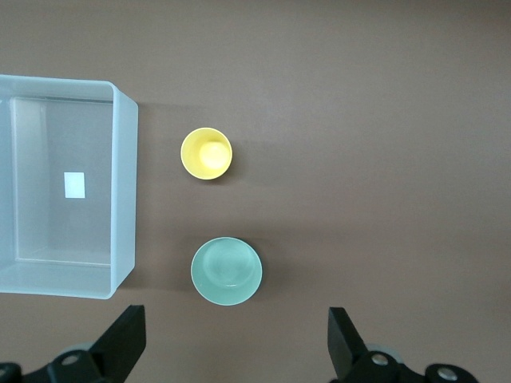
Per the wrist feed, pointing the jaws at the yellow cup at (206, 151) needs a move up.
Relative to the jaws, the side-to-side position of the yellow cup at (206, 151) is 0.080 m to the left.
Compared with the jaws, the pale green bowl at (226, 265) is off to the left.
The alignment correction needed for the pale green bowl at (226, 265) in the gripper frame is 0.049 m to the left and 0.102 m down.
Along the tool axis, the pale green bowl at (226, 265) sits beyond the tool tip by 0.398 m.
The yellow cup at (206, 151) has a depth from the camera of 0.541 m.
